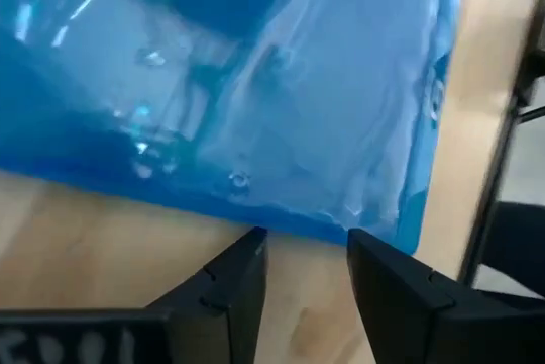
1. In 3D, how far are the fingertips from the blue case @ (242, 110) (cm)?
Approximately 4.8cm
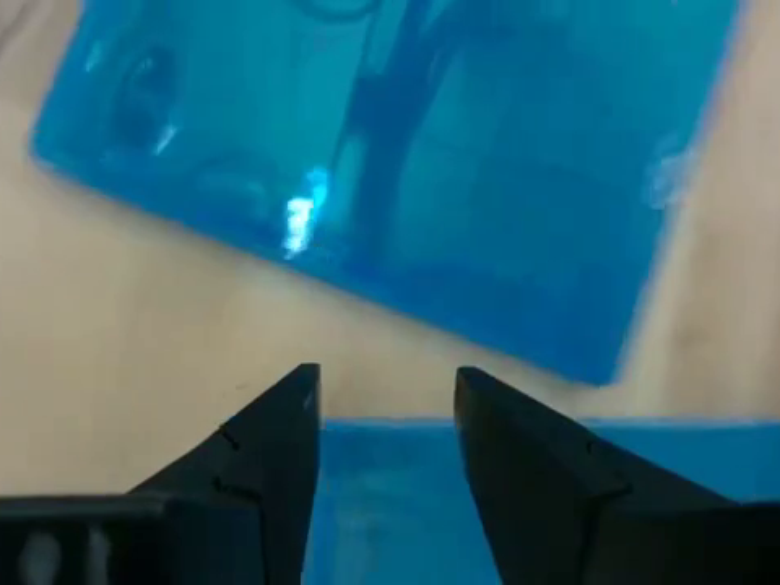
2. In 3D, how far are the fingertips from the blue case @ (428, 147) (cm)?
Approximately 8.3cm
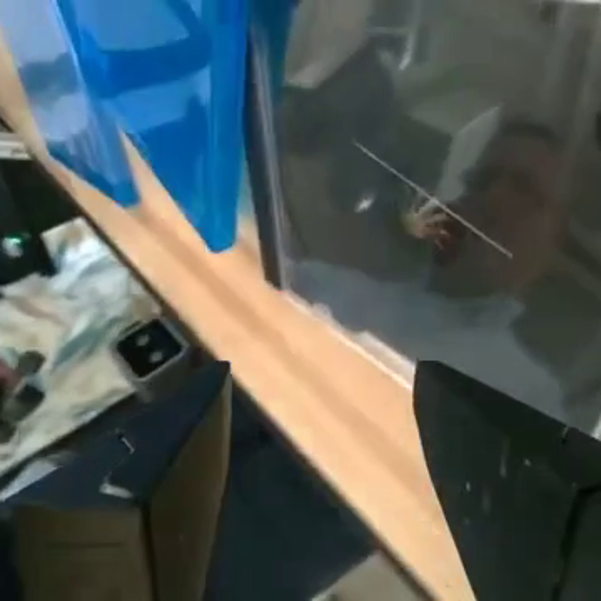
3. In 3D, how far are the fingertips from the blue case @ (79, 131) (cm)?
Approximately 31.0cm
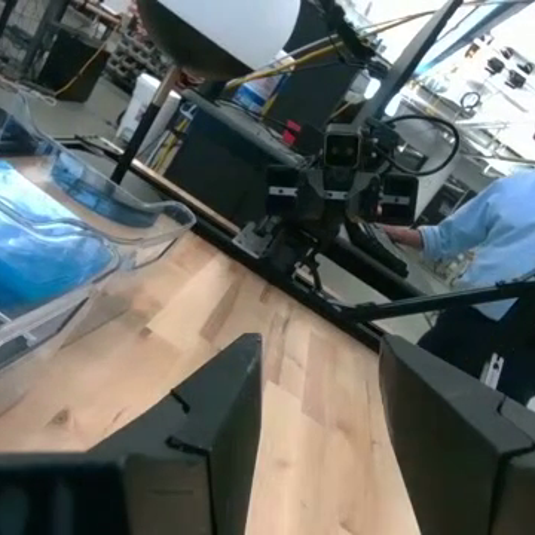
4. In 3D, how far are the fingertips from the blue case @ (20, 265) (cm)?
Approximately 29.2cm
